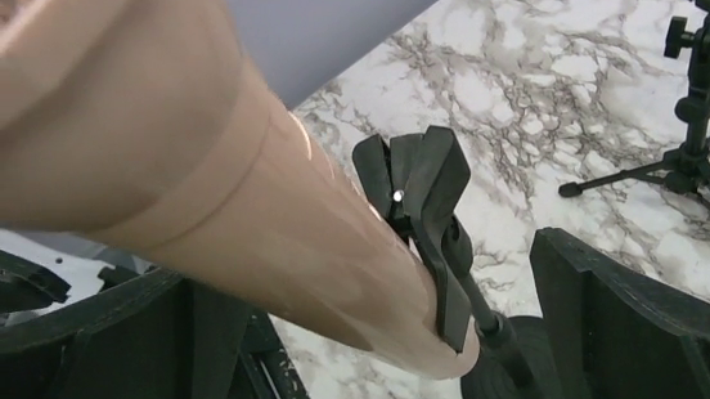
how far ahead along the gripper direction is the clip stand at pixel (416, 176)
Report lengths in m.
Estimated 0.033 m.
